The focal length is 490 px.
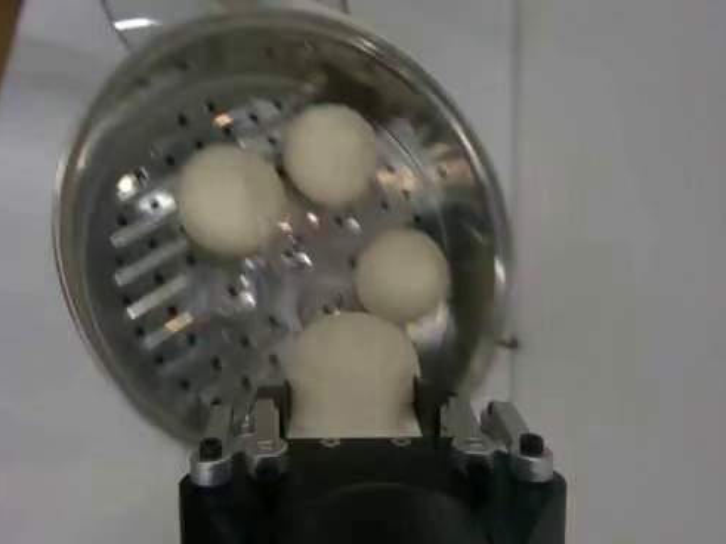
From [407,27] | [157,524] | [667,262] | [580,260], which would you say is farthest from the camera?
[407,27]

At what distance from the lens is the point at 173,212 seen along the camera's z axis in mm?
337

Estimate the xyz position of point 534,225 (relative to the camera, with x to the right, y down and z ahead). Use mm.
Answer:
(220, -60, 643)

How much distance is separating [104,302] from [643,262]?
49.2 cm

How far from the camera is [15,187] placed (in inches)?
16.92

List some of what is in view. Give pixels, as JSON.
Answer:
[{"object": "baozi", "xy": [352, 370]}]

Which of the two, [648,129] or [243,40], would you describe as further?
[648,129]

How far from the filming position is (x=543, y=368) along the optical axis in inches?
23.23

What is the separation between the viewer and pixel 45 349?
1.352ft

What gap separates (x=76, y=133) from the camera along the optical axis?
0.255 meters

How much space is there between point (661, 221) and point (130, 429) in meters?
0.546

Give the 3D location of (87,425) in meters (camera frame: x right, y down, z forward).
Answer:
(-0.245, 0.136, 0.413)

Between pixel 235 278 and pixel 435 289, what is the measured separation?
0.145m

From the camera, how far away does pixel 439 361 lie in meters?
0.357

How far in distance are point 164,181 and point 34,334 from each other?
0.677 ft

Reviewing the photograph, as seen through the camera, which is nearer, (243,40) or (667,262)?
(243,40)

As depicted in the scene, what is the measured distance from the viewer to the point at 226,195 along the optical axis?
1.009ft

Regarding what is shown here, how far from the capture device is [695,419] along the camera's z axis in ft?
1.425
